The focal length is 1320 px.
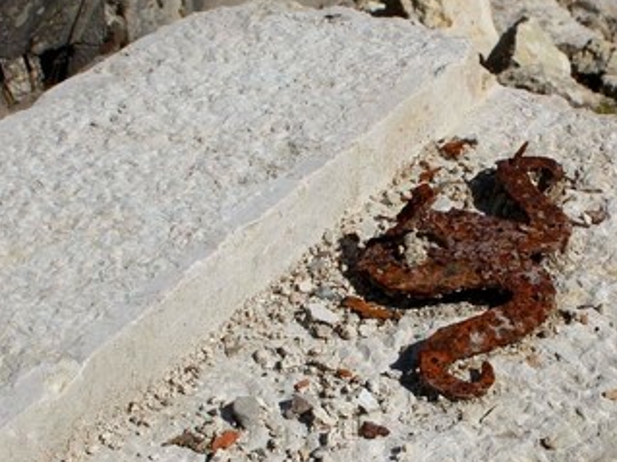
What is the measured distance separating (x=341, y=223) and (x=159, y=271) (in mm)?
549

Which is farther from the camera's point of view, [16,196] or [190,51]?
[190,51]

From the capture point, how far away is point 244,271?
2.68m

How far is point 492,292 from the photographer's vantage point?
271cm

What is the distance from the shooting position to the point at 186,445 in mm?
2334

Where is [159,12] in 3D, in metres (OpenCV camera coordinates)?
(-0.49, -0.73, 4.49)

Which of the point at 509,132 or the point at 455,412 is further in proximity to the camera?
the point at 509,132

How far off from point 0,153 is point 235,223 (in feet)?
2.19

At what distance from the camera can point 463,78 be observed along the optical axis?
135 inches

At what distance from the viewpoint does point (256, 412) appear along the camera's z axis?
2.39 m

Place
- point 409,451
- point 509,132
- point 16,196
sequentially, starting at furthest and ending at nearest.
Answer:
point 509,132 > point 16,196 > point 409,451

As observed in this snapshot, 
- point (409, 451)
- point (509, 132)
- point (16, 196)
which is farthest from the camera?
point (509, 132)

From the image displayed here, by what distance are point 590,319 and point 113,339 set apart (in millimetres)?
954

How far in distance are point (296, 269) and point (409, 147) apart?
564mm

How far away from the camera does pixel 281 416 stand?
2398 millimetres

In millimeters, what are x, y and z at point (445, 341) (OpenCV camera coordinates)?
(263, 211, 2509)

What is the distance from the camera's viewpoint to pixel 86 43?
4.10 metres

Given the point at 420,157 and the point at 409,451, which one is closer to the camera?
the point at 409,451

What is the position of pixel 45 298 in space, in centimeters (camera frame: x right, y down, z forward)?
(-48, 12, 248)

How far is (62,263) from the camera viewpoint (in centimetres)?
259

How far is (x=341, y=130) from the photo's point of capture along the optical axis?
304cm

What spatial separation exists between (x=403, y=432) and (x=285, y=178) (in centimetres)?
72

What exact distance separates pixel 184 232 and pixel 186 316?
0.21 meters
